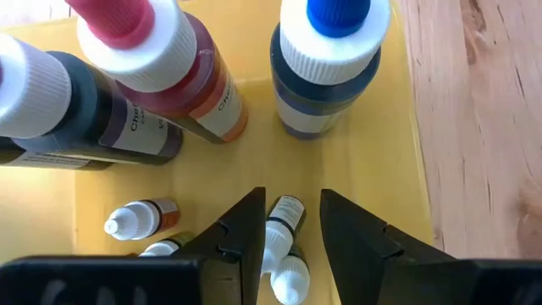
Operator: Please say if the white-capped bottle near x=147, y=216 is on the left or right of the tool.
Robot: Left.
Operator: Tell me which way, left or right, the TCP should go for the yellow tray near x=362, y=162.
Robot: Right.
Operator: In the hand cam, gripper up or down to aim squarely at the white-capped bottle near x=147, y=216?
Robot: Down.
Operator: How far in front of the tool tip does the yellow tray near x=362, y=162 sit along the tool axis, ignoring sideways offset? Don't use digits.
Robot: Five centimetres.
